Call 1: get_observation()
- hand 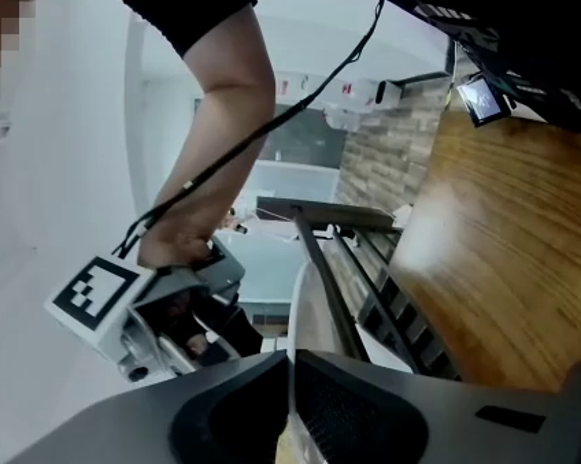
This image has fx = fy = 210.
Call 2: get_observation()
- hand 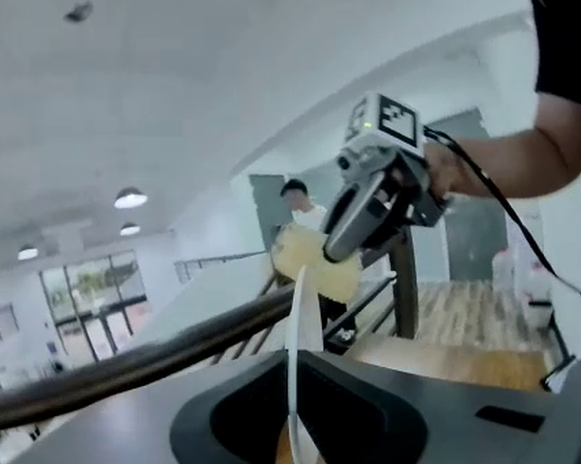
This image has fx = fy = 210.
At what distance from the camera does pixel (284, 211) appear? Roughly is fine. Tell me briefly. It's roughly 397 centimeters from the lens.
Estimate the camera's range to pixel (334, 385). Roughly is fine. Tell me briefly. Roughly 7 centimeters.
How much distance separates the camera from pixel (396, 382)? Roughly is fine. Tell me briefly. Around 6 centimeters.
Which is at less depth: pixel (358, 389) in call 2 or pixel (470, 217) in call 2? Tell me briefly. The nearer one is pixel (358, 389) in call 2.
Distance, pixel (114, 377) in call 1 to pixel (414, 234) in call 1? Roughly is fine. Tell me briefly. Roughly 383 centimeters in a straight line.
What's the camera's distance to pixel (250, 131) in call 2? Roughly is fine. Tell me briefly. 232 centimeters from the camera.
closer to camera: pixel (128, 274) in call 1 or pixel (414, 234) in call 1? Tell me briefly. Pixel (128, 274) in call 1 is closest.
